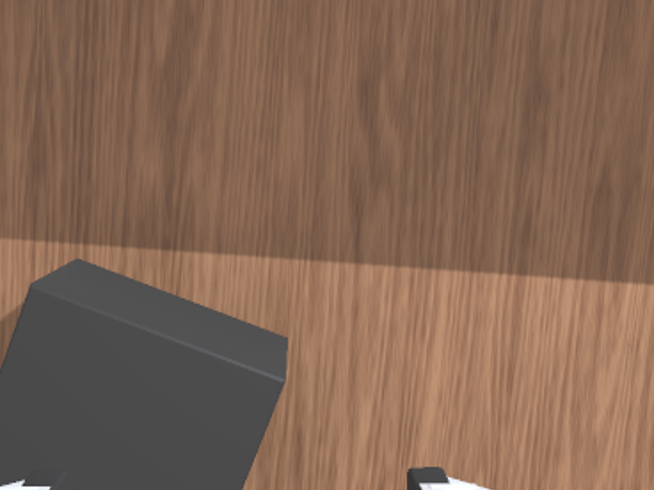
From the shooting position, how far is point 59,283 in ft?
0.751

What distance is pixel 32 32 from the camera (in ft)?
0.835

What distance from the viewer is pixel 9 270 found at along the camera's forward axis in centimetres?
26.5

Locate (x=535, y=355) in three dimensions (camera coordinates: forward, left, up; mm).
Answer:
(277, -74, -39)

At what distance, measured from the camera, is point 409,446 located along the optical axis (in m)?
0.280

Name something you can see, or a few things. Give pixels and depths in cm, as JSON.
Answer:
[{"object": "box", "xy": [130, 407], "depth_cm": 22.3}]

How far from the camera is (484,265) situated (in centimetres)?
27.2

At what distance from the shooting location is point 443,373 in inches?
10.89

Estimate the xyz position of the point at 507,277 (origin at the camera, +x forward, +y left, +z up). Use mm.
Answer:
(273, -63, -11)

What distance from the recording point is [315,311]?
0.272 metres

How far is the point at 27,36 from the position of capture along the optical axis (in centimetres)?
25.5
